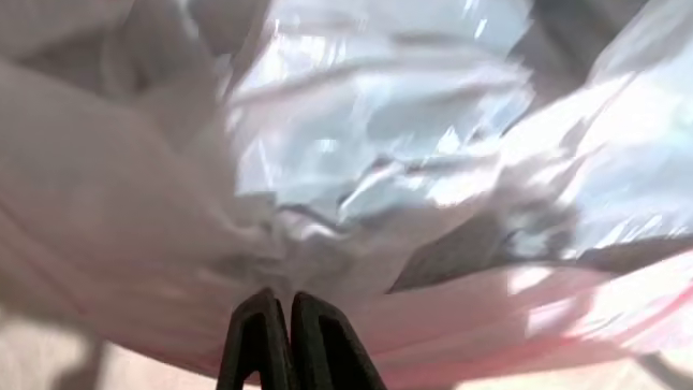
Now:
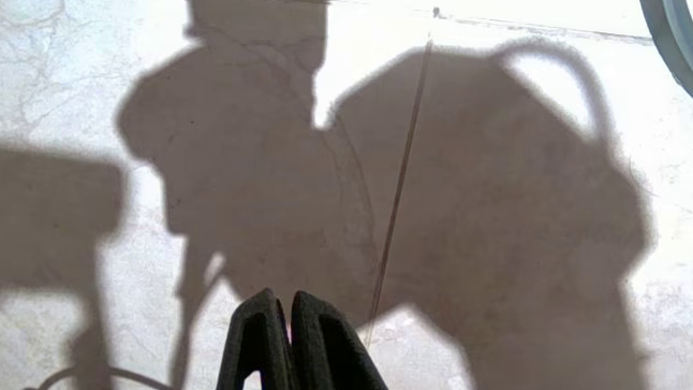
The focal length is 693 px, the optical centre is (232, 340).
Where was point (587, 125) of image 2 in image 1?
[539, 325]
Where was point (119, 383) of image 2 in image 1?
out of view
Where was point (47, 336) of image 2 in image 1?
[42, 367]
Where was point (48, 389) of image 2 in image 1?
out of view
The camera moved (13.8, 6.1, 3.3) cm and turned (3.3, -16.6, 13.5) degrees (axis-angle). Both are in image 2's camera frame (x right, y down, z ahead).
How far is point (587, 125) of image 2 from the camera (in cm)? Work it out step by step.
Match in image 1: (539, 325)
Lens distortion: small
With the camera's turn undone = (539, 325) rotated by (-3.3, 16.6, -13.5) degrees = (810, 254)
Disparity in x = 810 - 587 = 223 px
Pixels from centre = 810 - 232 = 578 px
Depth = (focal length * move right - pixels from centre * move ahead) / disparity = (693 * 13.8 - 578 * 3.3) / 223 = (9563.4 - 1907.4) / 223 = 7656 / 223 = 34.3 cm
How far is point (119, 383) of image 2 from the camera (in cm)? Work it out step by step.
Match in image 1: out of view, so can't triangulate
Estimated depth: about 45.3 cm
